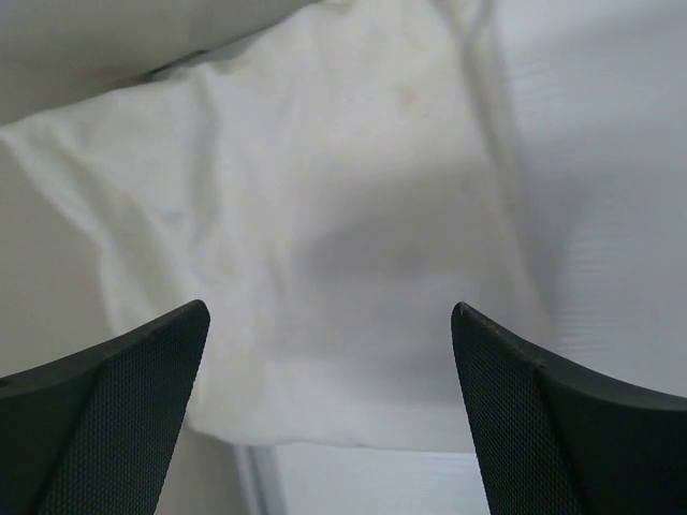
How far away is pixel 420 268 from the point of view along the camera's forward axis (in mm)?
217

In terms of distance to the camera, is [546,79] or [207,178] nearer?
[546,79]

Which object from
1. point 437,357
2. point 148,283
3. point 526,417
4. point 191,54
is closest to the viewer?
point 526,417

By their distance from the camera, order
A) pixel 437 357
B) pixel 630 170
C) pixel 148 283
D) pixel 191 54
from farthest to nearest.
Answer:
pixel 148 283 > pixel 191 54 > pixel 437 357 > pixel 630 170

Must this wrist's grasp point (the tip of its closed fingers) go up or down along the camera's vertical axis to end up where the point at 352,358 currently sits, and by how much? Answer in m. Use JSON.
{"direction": "down", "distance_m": 0.039}

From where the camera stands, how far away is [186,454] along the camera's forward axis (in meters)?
0.293

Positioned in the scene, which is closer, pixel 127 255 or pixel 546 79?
pixel 546 79

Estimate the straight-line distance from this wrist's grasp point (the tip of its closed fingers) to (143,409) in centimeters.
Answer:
6.7

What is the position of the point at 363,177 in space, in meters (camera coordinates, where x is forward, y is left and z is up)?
(0.219, -0.010, 0.044)

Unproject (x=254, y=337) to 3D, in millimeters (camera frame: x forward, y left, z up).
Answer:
(262, 55, -47)

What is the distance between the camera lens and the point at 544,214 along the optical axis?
191 mm

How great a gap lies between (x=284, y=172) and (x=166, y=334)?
0.459ft

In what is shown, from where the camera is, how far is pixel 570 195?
186 mm

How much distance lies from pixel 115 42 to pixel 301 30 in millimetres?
99

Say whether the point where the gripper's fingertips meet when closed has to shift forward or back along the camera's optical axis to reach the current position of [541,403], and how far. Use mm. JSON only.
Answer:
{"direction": "back", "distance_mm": 70}

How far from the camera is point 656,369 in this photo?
185 millimetres

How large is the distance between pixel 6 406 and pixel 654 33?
0.230 m

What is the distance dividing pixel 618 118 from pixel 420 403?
165 mm

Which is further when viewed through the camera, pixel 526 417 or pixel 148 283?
pixel 148 283

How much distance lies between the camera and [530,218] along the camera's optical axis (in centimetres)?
19.3

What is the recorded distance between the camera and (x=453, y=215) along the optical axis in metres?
0.206

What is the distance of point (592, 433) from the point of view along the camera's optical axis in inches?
2.49

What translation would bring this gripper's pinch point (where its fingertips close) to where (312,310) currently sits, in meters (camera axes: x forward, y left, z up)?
(0.094, 0.012, -0.012)

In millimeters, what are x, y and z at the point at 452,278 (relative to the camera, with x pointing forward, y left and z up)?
(211, -55, -9)

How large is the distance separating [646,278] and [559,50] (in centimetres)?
10.5

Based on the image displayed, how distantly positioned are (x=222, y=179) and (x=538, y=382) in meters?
0.213

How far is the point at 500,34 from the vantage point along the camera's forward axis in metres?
0.185
